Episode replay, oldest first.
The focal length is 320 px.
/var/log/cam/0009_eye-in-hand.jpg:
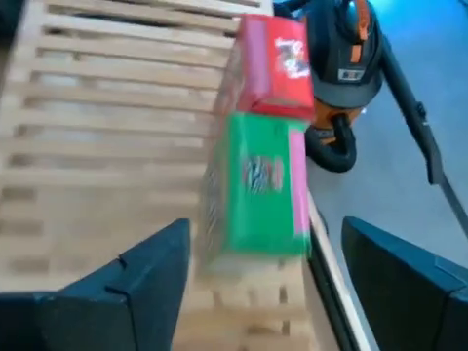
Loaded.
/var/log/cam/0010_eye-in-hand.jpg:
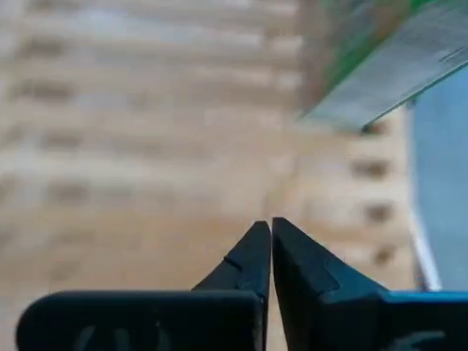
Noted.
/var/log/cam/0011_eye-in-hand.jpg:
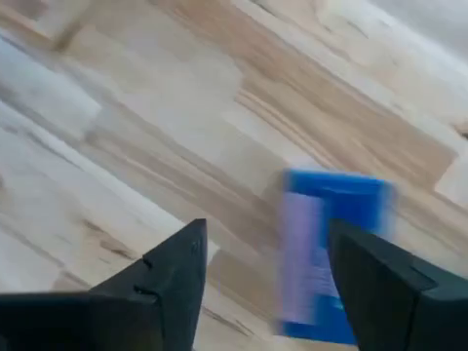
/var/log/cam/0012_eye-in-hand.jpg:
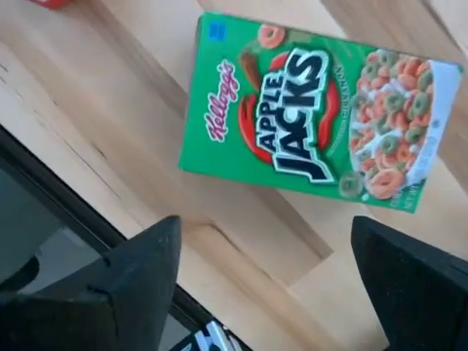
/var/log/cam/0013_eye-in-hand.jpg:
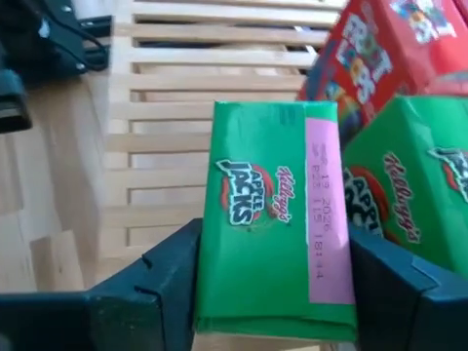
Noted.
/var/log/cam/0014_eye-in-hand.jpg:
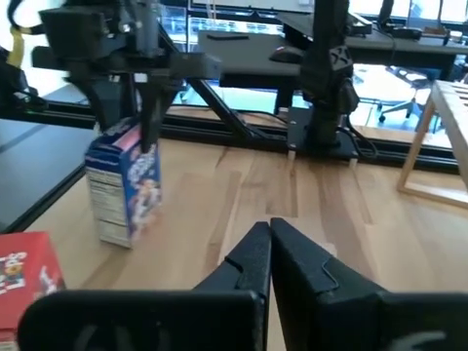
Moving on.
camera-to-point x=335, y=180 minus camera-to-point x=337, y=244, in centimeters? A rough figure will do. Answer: Around 12 cm
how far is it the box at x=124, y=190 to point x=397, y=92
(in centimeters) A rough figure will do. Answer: Around 336 cm
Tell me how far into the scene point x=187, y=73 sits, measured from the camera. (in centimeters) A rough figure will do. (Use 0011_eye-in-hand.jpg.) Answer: Around 25 cm
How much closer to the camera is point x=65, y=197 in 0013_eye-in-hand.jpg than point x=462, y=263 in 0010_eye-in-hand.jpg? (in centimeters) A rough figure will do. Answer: 89 cm
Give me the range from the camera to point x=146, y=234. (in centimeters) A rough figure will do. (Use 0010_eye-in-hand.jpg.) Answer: Around 24 cm
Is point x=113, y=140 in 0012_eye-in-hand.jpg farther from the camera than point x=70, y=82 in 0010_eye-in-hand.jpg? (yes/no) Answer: No
